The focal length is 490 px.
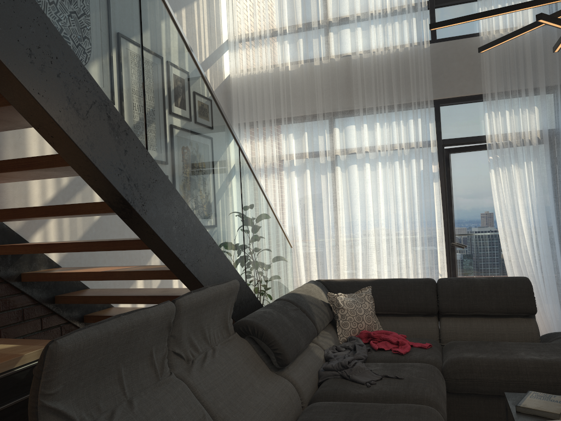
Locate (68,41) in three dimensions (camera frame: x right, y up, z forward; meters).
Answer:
(-0.73, 0.58, 1.68)

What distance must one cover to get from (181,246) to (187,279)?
22 cm

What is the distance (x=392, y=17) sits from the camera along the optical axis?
208 inches

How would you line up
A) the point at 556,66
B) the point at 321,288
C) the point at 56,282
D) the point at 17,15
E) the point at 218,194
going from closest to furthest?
the point at 17,15, the point at 218,194, the point at 56,282, the point at 321,288, the point at 556,66

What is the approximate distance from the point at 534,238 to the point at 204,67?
12.6ft

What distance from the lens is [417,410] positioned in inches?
83.0

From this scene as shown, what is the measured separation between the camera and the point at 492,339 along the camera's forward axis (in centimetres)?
333

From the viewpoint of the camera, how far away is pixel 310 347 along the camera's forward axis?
294 cm

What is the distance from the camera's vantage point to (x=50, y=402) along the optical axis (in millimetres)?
1323

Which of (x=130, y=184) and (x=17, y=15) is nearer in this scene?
(x=17, y=15)

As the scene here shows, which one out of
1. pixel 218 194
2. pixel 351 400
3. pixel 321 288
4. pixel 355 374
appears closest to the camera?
pixel 351 400

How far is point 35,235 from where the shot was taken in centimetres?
296

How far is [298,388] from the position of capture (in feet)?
7.97

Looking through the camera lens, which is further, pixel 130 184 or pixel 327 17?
pixel 327 17

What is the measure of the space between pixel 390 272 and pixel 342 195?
0.99 metres

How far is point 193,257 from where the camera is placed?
2.36m

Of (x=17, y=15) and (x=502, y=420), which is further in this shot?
(x=502, y=420)

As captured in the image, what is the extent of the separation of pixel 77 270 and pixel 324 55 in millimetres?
3781

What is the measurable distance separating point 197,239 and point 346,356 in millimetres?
1220

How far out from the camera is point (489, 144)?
502 cm

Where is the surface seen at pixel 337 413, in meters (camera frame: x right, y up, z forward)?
(0.25, -0.90, 2.15)

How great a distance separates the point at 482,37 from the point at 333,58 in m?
1.57

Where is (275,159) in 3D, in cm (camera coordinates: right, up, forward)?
(-6, 59, 561)
